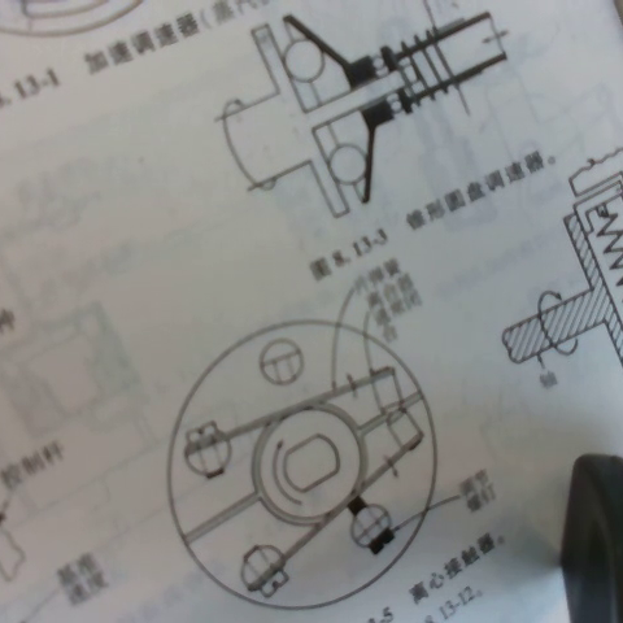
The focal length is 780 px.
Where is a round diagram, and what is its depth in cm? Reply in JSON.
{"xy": [300, 476], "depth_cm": 11.1}
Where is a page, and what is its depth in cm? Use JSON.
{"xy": [286, 291], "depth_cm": 11.1}
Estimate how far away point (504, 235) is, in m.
0.122
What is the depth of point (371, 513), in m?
0.114
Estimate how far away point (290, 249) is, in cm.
11.2
